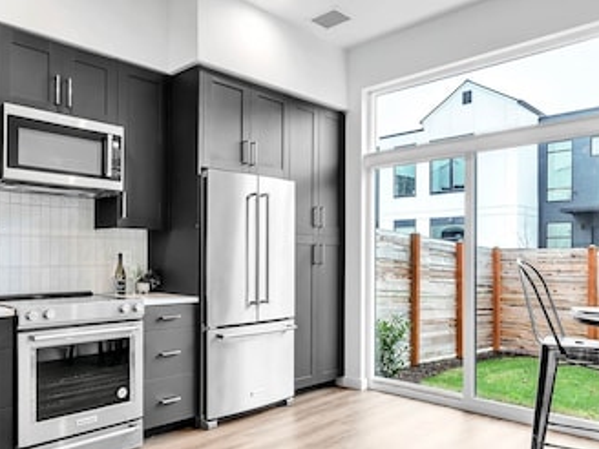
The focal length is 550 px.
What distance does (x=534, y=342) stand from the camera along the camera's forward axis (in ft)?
13.7

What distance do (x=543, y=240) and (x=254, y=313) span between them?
205cm

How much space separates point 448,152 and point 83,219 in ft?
9.18

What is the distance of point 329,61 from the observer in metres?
4.91

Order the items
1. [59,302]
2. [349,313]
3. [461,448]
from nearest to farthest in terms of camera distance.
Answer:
[59,302] < [461,448] < [349,313]

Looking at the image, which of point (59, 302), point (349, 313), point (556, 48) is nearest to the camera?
point (59, 302)

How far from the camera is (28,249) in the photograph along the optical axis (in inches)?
129

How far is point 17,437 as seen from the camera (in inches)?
101

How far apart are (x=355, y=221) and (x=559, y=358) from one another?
237 cm

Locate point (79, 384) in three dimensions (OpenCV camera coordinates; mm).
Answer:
(-1225, 889, 2872)

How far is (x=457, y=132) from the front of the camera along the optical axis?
14.9 feet

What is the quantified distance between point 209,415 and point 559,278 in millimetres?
2548

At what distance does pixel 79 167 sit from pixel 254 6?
6.26ft

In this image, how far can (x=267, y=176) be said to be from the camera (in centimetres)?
428

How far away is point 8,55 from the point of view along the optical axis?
2.95 metres

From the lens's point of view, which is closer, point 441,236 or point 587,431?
point 587,431

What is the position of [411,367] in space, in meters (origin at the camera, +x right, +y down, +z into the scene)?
(0.90, 1.20, 4.76)

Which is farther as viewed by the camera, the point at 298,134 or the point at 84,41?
the point at 298,134

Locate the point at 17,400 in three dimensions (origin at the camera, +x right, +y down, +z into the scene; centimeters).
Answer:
(-143, 90, 257)

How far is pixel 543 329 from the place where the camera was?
14.5 ft

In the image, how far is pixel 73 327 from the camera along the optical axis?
9.26ft

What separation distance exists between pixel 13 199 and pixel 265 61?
7.00 feet

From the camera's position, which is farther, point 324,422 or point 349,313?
point 349,313
